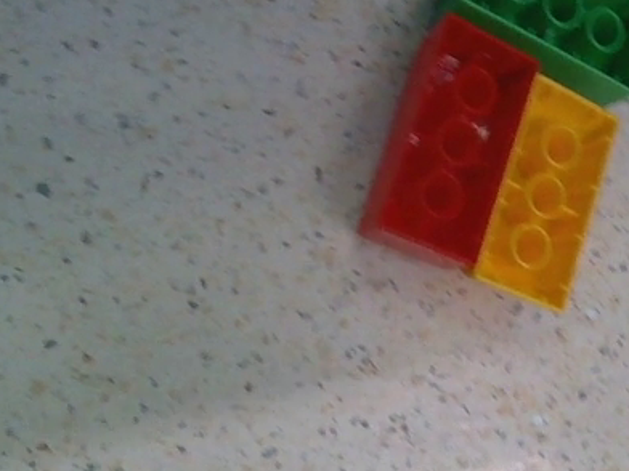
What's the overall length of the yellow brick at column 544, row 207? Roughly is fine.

62 mm

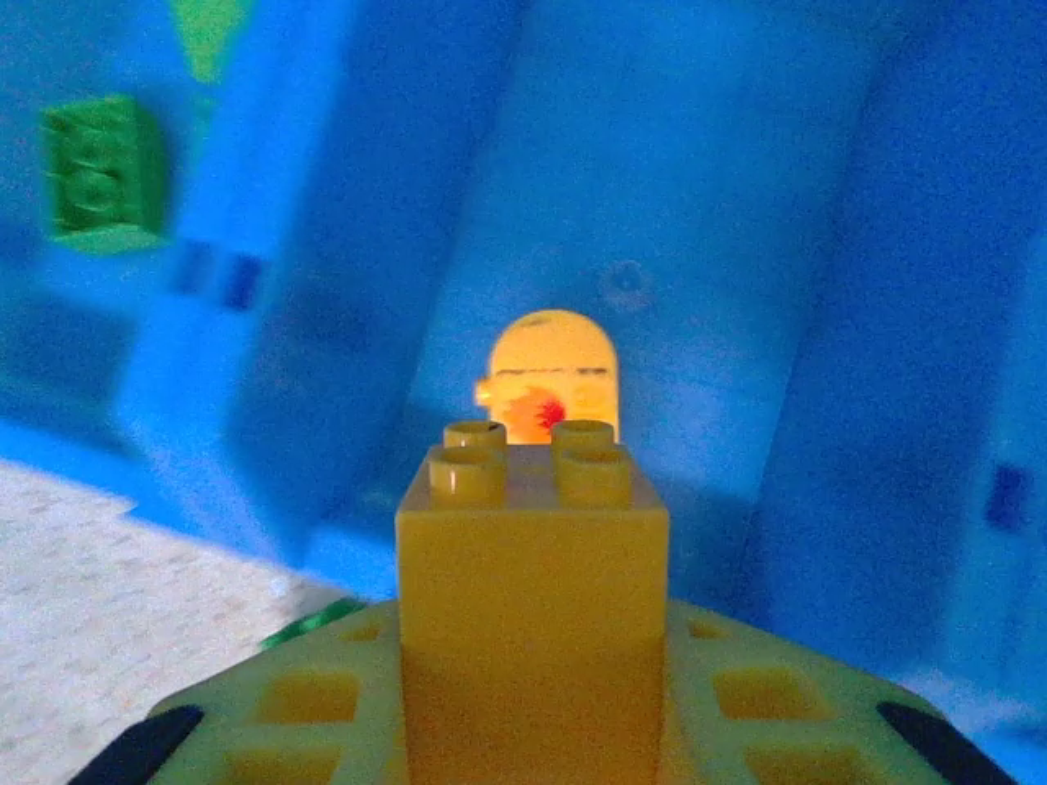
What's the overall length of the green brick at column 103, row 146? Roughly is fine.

52 mm

